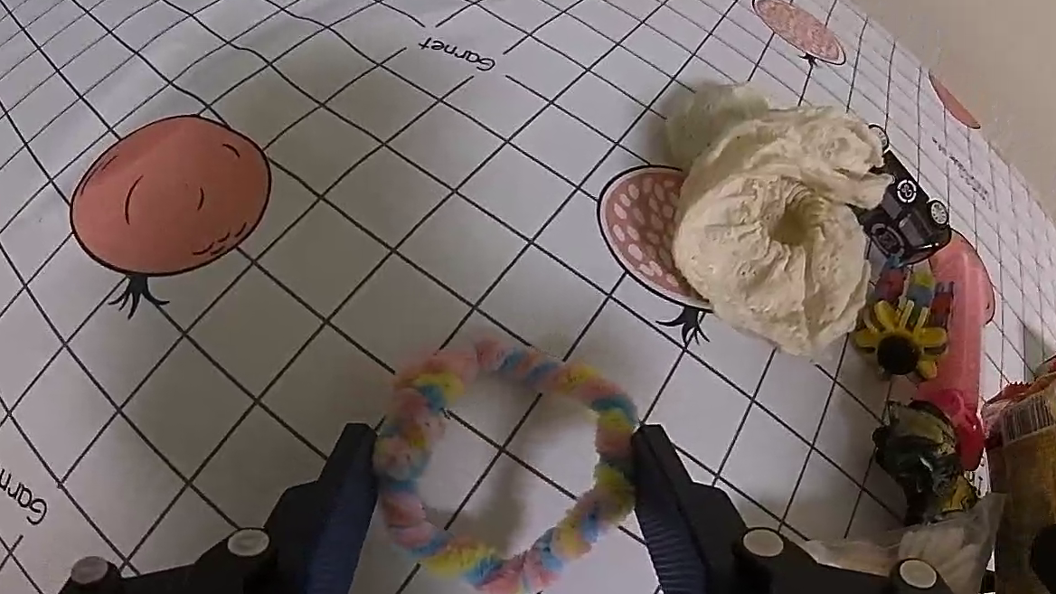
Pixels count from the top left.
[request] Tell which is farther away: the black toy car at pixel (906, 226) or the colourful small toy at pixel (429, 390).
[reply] the black toy car
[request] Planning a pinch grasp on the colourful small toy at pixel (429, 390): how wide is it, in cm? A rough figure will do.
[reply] roughly 6cm
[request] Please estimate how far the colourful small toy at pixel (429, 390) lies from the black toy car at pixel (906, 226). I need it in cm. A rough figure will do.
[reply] roughly 21cm
